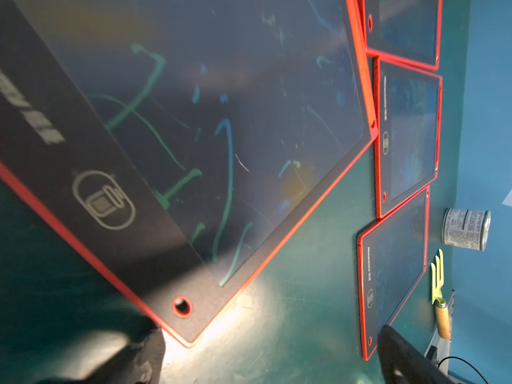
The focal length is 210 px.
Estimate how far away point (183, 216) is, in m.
0.095
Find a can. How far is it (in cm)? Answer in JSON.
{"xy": [465, 227], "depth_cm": 40.2}
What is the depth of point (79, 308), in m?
0.075
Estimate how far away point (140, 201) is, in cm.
8.4
